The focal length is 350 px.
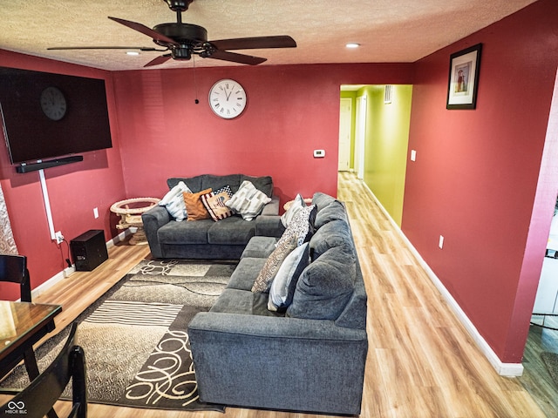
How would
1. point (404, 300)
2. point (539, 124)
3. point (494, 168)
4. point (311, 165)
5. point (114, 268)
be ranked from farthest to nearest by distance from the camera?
point (311, 165) > point (114, 268) > point (404, 300) > point (494, 168) > point (539, 124)

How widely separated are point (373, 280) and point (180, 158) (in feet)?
9.98

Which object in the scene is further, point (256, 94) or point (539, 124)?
point (256, 94)

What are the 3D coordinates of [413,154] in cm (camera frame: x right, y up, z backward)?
(167, 67, -427)

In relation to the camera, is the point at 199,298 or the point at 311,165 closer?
the point at 199,298

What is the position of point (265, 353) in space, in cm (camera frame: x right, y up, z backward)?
(-7, -79, -187)

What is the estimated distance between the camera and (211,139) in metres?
4.75

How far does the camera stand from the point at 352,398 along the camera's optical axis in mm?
1924

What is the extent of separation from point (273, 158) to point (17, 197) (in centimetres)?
289

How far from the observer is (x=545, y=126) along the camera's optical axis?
1908mm

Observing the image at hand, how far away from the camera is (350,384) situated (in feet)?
6.20

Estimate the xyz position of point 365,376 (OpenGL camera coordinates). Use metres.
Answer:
(0.58, -1.11, -2.29)

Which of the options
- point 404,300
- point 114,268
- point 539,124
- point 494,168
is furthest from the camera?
point 114,268

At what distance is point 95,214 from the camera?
4336 mm

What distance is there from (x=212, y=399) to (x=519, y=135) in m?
2.47

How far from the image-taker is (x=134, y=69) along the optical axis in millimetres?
4500

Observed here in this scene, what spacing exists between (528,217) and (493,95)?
3.10 ft

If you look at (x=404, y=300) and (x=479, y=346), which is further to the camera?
(x=404, y=300)

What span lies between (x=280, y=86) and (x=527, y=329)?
367cm

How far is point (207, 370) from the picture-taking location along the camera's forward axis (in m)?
1.95

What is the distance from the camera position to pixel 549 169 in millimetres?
1948

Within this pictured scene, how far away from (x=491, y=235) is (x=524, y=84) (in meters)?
1.02

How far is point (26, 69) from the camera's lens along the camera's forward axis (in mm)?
3252
